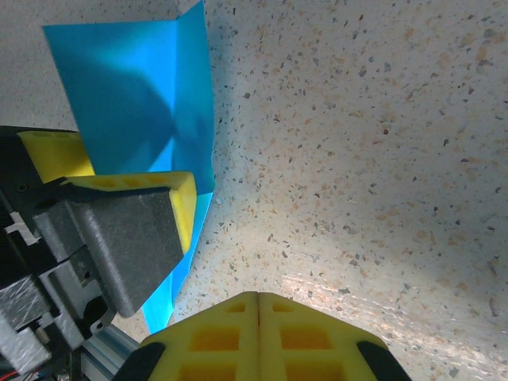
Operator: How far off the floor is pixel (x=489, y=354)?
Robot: Its height is 0.0 centimeters.
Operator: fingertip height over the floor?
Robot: I'd estimate 6.2 centimeters.
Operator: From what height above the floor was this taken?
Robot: The camera is at 13.4 centimeters.
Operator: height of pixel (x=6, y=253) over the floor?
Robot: It's 10.2 centimeters up.
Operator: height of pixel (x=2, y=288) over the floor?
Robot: It's 10.7 centimeters up.
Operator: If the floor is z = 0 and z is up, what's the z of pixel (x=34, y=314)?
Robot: Its height is 9.8 centimeters.
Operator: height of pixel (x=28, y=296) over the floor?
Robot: Its height is 10.0 centimeters.
